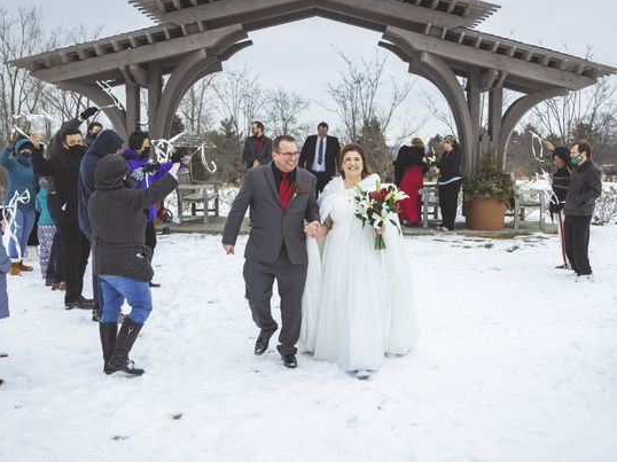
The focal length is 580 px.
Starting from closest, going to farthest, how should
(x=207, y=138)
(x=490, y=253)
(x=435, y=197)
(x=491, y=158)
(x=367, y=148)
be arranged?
(x=490, y=253) → (x=491, y=158) → (x=435, y=197) → (x=367, y=148) → (x=207, y=138)

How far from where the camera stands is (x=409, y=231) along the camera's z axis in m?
12.0

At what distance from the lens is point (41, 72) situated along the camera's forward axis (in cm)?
1175

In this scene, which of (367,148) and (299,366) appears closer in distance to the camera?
(299,366)

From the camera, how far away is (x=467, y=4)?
36.9 ft

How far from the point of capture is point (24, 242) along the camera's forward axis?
887 cm

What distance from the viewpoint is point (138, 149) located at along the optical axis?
6219 millimetres

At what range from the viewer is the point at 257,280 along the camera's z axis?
5.13 meters

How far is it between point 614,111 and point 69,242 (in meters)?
19.1

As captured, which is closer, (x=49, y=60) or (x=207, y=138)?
(x=49, y=60)

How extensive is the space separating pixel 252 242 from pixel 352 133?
47.7 feet

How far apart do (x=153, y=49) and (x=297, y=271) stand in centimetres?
817

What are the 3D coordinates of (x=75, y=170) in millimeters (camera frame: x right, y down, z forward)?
(-2731, -712, 6902)

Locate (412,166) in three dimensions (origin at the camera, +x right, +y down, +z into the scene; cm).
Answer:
(220, -136, 1228)

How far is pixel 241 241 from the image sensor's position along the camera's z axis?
36.8 feet

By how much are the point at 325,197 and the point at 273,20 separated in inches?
345

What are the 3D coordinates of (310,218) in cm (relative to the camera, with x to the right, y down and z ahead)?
(2, -11, 515)

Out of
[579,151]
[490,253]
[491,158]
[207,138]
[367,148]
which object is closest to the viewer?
[579,151]

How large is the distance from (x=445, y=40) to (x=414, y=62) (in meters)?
1.09

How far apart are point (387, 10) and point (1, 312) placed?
9.50m

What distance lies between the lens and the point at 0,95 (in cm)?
2927

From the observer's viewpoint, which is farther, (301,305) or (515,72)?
(515,72)

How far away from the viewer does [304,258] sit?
200 inches
